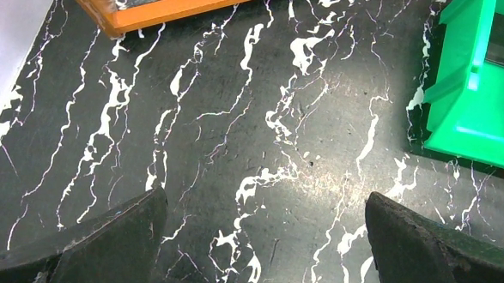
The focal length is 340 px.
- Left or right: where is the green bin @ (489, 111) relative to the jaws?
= right
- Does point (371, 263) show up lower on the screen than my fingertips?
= yes
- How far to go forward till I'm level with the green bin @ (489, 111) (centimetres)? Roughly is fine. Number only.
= 17
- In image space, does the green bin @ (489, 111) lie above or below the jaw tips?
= above
